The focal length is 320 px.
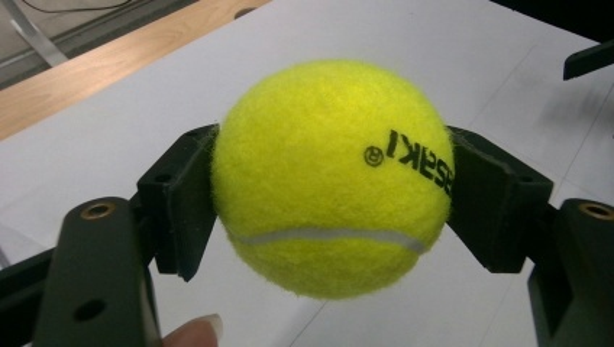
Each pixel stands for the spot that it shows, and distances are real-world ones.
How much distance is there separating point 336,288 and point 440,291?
0.559 ft

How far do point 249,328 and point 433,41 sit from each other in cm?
38.1

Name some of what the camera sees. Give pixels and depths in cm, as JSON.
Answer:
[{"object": "ball", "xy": [329, 177], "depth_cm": 7.5}]

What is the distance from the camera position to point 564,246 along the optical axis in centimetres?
6.6

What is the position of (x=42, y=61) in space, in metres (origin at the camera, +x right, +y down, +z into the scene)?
(-1.192, -0.508, 1.406)

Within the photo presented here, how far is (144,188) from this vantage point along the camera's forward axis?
0.07 m

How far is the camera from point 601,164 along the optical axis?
29.4 cm

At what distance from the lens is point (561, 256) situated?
0.07 m

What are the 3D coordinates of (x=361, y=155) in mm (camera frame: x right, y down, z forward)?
(13, -4, 76)

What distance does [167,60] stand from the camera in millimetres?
348

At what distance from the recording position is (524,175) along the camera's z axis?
0.08 metres

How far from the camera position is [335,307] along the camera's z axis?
0.21 m

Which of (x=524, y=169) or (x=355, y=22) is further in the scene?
(x=355, y=22)

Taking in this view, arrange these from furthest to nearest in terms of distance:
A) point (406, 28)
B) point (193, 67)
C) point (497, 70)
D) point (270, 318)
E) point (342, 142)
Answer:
1. point (406, 28)
2. point (497, 70)
3. point (193, 67)
4. point (270, 318)
5. point (342, 142)

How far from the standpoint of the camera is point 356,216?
2.99 inches

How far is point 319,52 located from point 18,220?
0.32 metres

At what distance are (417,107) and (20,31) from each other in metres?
2.00
